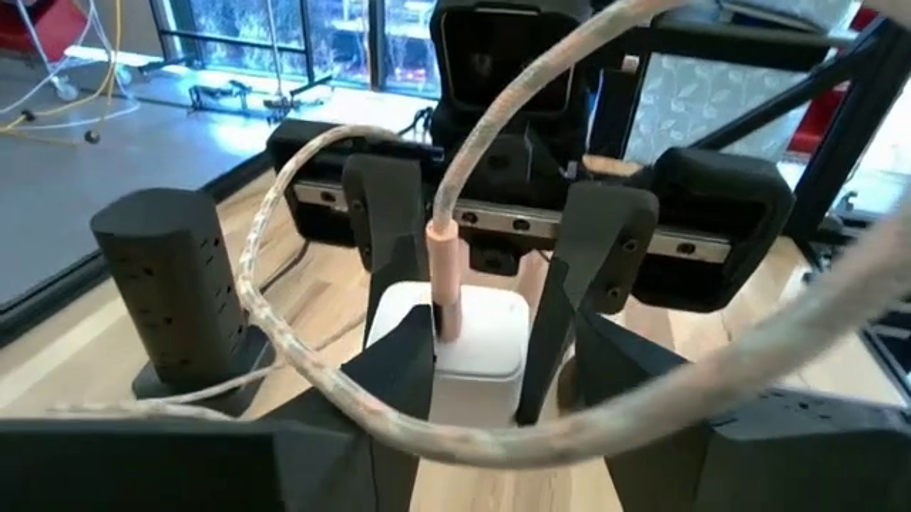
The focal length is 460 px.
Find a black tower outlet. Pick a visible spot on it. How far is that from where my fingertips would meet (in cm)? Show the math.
Where the fingertips would meet: at (502, 341), depth: about 11.0 cm
Black tower outlet: at (157, 229), depth: about 27.1 cm
Forward = object depth - fingertip depth = 27.1 - 11.0 = 16.1 cm
Right of the fingertips: about -18.9 cm
Down from the fingertips: about -3.8 cm
Straight-line distance = sqrt(forward^2 + right^2 + down^2) = sqrt(16.1^2 + (-18.9)^2 + (-3.8)^2) = 25.1 cm
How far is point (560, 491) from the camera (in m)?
0.314
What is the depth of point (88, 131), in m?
2.800
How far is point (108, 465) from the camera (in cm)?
3.5
